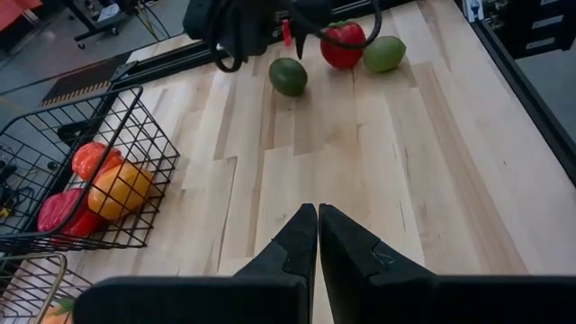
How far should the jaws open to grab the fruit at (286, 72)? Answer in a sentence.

The true width of the fruit at (286, 72) is 2.3 in.

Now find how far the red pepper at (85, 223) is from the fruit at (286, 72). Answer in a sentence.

distance from the fruit at (286, 72) to the red pepper at (85, 223) is roughly 14.1 in

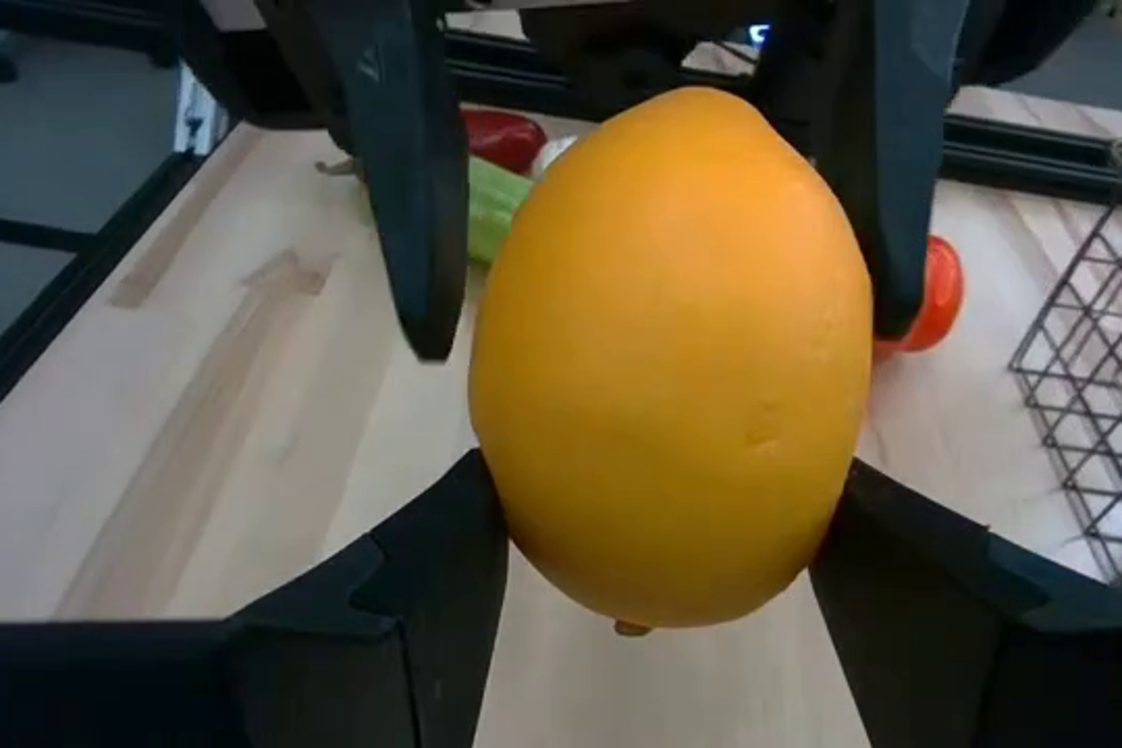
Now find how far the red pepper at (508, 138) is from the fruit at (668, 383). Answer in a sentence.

distance from the fruit at (668, 383) to the red pepper at (508, 138) is roughly 14.4 in

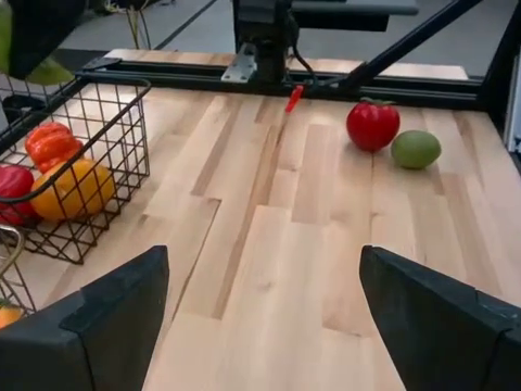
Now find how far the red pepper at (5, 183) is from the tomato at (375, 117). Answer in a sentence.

distance from the tomato at (375, 117) to the red pepper at (5, 183) is roughly 17.8 in

